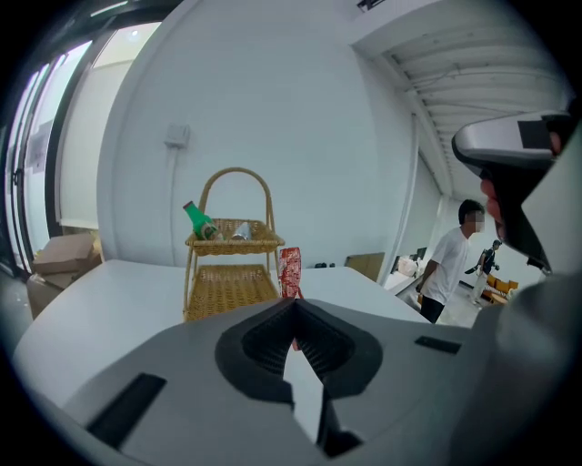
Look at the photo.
point 219,189 camera range: 51.3cm
shallower of point 294,126 and point 178,172: point 178,172
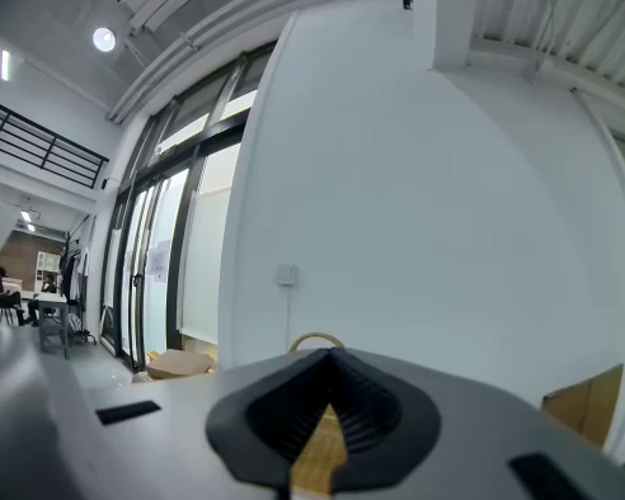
point 300,196 camera range: 84.7cm
shallower of point 477,329 and point 238,142: point 477,329
